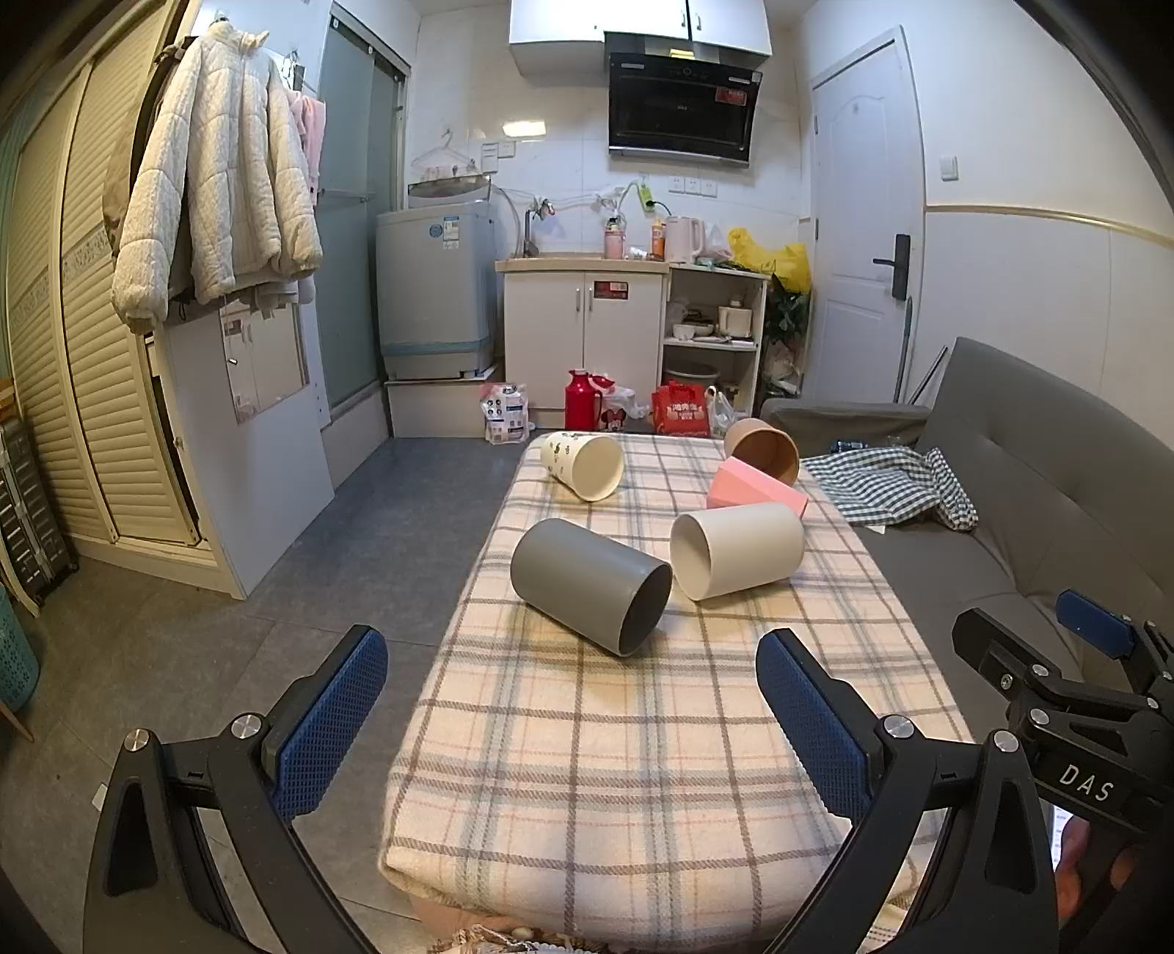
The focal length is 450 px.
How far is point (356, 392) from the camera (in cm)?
178.0
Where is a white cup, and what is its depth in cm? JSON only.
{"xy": [731, 548], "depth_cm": 34.0}
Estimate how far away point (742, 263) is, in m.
1.88
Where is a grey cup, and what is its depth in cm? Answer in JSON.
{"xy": [601, 588], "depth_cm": 28.7}
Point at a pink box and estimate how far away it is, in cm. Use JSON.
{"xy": [735, 485], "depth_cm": 43.2}
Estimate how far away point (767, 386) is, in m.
2.20
